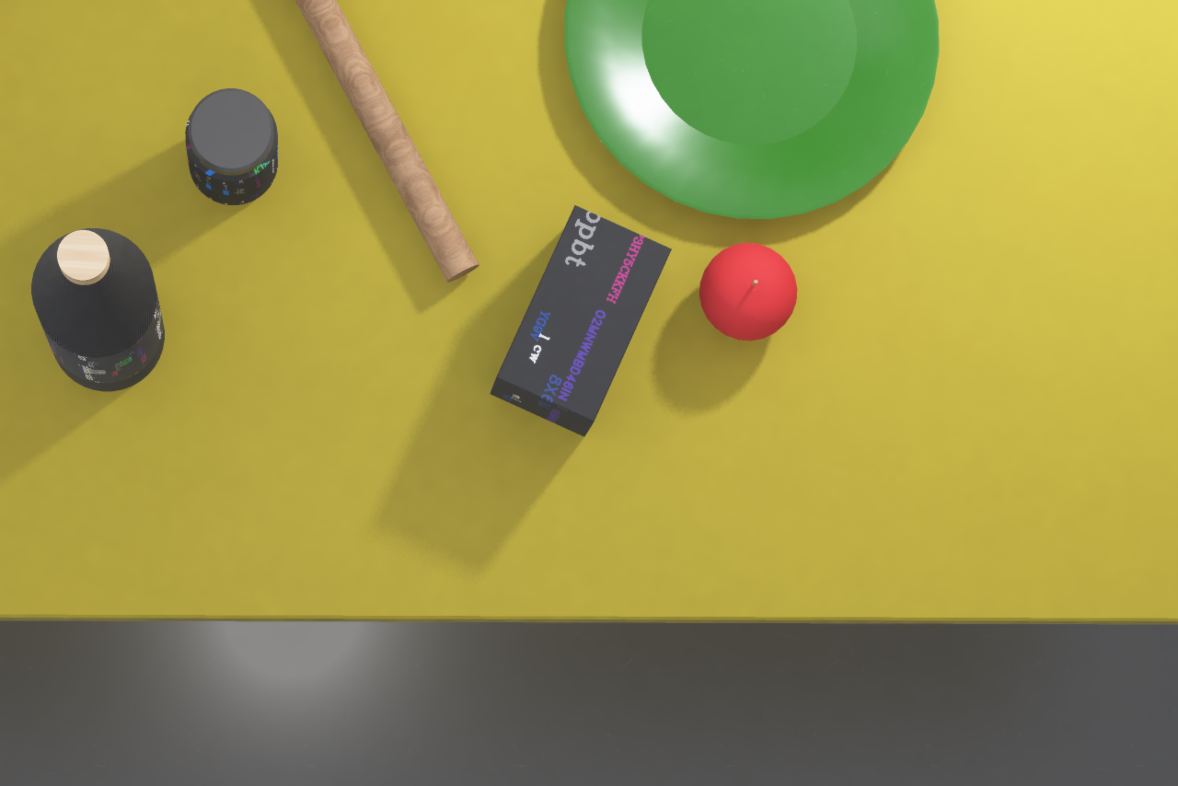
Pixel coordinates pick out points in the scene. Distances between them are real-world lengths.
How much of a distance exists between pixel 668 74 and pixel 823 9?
11.7 centimetres

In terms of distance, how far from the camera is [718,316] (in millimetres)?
2428

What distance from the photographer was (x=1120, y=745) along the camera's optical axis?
10.458ft

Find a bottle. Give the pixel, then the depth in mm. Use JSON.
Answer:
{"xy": [99, 308], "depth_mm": 2212}

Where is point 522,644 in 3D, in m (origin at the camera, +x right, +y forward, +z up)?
(-0.058, 3.157, -0.218)

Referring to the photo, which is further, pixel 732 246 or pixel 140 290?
pixel 732 246

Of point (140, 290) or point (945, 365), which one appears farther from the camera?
point (945, 365)

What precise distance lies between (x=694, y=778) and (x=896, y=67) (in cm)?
87.0

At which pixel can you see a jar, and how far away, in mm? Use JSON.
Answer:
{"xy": [232, 146], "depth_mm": 2353}

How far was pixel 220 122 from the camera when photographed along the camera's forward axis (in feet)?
7.726

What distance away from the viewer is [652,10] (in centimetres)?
249.6

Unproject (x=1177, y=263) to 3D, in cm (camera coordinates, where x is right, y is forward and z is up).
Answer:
(40.5, 250.5, 8.9)

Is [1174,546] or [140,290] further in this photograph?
[1174,546]

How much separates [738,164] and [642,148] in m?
0.067

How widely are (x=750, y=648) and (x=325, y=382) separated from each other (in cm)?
82.7

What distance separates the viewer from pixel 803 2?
2506mm

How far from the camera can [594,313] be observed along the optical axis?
7.839 ft

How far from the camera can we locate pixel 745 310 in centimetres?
241.8

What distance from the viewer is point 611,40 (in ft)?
8.150
